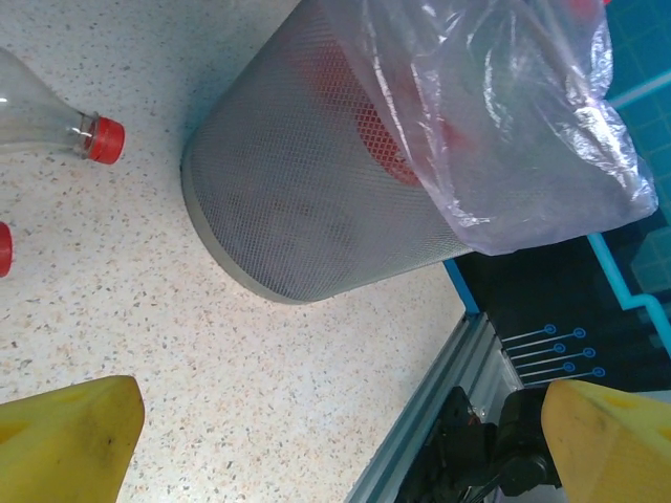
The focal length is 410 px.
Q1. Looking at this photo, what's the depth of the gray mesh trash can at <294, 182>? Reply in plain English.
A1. The gray mesh trash can at <294, 182> is at a depth of 0.280 m.

